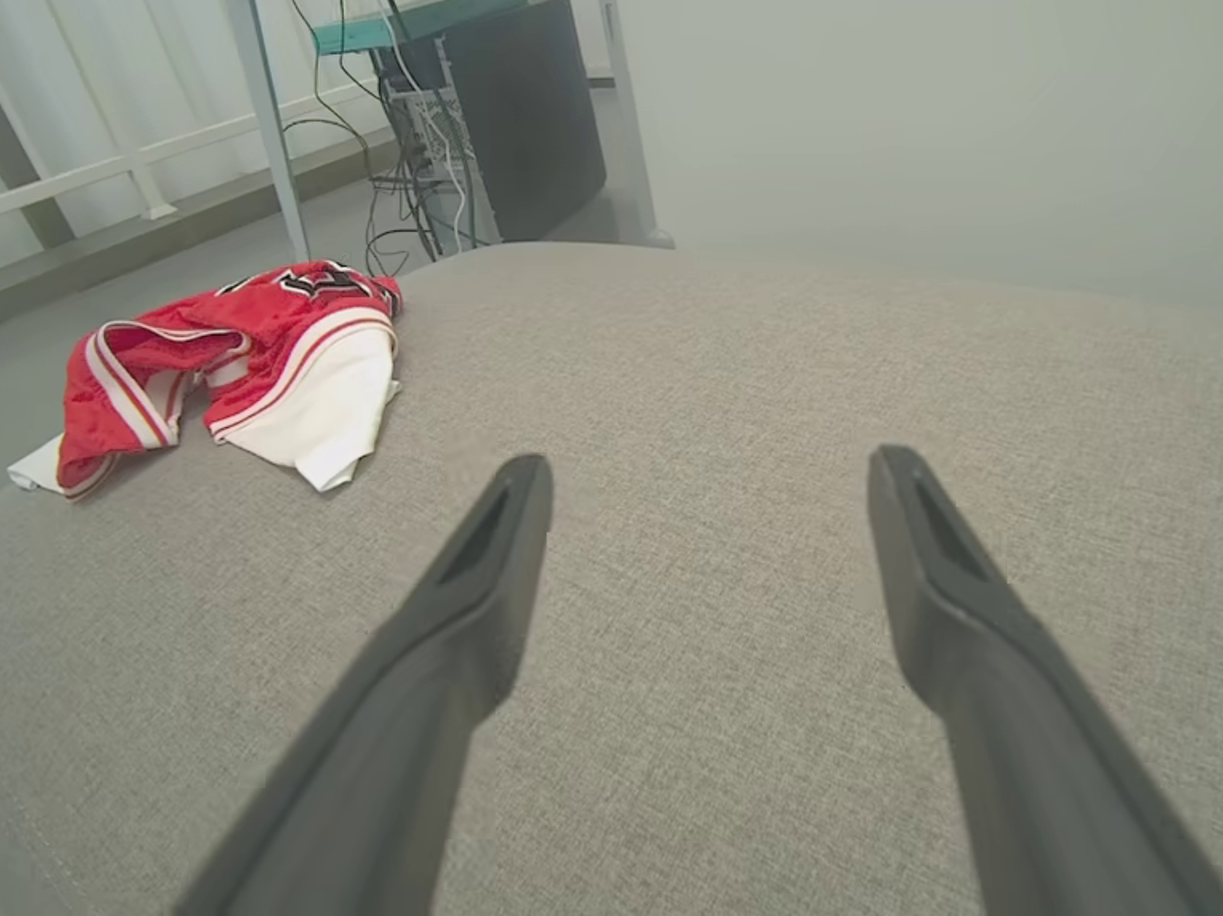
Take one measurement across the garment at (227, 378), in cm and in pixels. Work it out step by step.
Real size ≈ 17.9 cm
Edges: (66, 383), (391, 373)
Apparent size = sqrt((391 - 66)^2 + (383 - 373)^2) = 325 px
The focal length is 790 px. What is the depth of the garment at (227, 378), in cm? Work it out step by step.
Distance from the camera = focal length * real size / apparent size = 790 * 17.9 / 325 = 43.5 cm
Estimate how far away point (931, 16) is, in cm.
69.7
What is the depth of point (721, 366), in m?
0.412
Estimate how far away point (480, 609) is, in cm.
8.3
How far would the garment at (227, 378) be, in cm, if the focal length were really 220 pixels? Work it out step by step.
Distance from the camera = focal length * real size / apparent size = 220 * 17.9 / 325 = 12.1 cm
